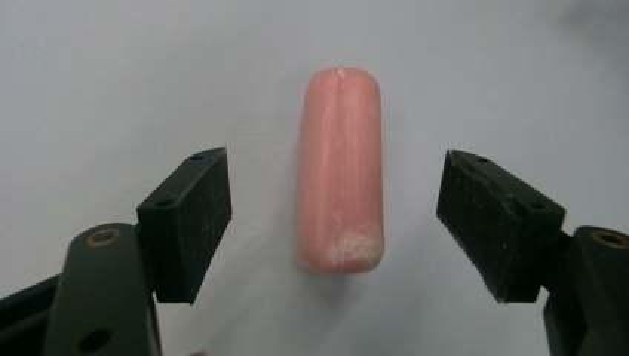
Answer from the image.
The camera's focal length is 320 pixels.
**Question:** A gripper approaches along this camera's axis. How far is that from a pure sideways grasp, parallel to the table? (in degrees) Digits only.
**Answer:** 73

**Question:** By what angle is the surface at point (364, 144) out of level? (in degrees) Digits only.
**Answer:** 11

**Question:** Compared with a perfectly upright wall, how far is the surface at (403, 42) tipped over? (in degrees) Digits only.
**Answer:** 90

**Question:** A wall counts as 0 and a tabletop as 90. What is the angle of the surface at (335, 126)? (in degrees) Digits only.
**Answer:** 80

